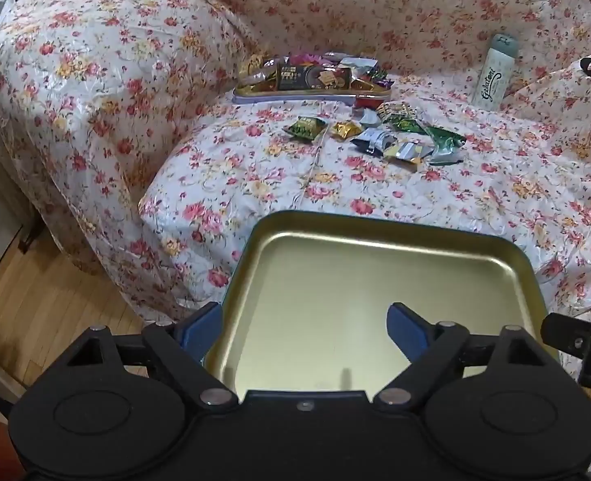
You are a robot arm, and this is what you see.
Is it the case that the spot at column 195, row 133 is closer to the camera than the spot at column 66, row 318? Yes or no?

Yes

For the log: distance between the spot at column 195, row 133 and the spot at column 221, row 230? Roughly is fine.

Roughly 24 centimetres

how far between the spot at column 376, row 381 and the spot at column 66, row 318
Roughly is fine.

Roughly 117 centimetres

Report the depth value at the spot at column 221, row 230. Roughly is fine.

Roughly 34 centimetres

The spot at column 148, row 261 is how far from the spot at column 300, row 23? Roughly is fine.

Roughly 59 centimetres

